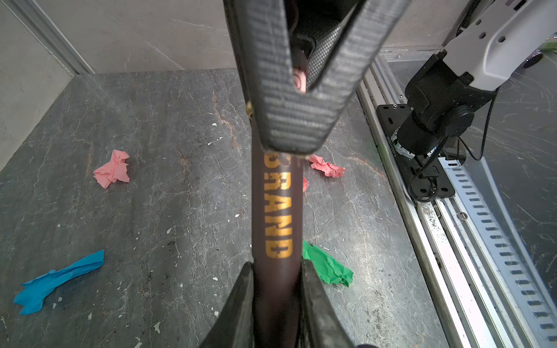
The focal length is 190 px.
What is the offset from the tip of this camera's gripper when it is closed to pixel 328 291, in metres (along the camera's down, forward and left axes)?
(0.105, 0.163, -0.066)

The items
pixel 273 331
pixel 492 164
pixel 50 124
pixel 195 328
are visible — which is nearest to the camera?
pixel 273 331

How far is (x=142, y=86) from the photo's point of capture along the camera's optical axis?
470 mm

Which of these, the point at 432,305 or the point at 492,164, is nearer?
the point at 432,305

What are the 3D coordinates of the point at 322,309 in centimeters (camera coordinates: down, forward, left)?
(4.4, 6.4, -1.4)

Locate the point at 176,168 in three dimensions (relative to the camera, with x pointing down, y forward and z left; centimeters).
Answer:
(0.5, 35.4, 18.6)

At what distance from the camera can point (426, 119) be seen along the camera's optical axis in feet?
0.883

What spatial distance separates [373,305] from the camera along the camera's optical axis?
24.9cm

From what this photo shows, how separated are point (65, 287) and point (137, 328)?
0.395ft

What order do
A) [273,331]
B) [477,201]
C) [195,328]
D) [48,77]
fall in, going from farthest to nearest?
[48,77] → [477,201] → [195,328] → [273,331]

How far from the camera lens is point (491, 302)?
0.247m

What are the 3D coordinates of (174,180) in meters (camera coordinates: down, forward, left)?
(0.026, 0.342, 0.183)

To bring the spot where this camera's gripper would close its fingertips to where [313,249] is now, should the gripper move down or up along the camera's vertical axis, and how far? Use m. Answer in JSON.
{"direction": "down", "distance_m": 0.058}

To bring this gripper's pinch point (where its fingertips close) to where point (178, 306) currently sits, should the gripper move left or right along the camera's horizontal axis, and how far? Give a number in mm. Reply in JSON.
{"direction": "left", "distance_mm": 128}

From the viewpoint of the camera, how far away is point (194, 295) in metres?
0.257

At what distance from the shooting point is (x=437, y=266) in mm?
269

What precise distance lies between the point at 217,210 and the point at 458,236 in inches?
14.42

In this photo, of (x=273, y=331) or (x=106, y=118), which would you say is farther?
(x=106, y=118)

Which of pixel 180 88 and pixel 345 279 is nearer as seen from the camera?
pixel 345 279

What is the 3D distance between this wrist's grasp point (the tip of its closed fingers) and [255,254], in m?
0.021

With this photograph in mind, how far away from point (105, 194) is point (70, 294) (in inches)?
5.38

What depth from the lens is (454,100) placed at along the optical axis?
0.241m

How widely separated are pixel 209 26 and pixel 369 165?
0.479 metres

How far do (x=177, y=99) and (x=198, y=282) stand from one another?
1.184 ft

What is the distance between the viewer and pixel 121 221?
0.307m

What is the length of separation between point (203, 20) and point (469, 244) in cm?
65.5

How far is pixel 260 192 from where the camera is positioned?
3.22 inches
